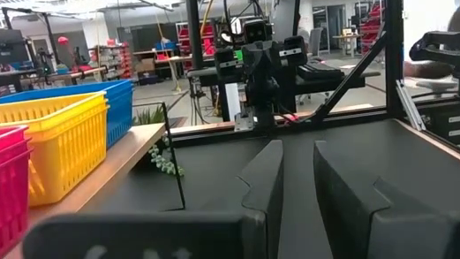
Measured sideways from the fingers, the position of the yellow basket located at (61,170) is 0.201 m left.
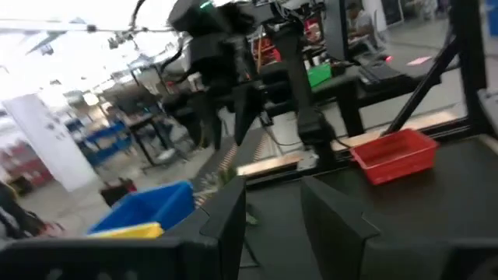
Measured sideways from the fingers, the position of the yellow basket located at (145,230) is 0.151 m left.
